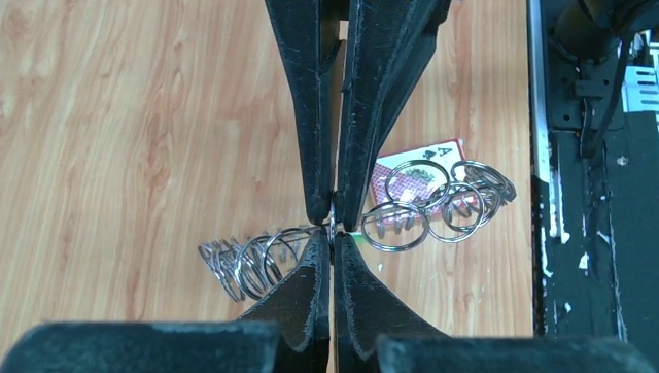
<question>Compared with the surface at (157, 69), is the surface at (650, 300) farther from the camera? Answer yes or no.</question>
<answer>no</answer>
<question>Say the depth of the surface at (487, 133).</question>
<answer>43.6 cm</answer>
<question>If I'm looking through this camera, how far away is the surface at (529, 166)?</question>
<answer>43.2 cm</answer>
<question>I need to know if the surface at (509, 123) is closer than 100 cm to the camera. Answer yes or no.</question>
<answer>yes</answer>
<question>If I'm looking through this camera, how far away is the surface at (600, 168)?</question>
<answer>41.6 cm</answer>
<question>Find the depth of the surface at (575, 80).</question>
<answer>43.4 cm</answer>
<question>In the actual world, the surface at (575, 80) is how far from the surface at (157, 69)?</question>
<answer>43.0 cm</answer>
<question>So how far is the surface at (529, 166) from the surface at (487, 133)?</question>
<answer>5.2 cm</answer>
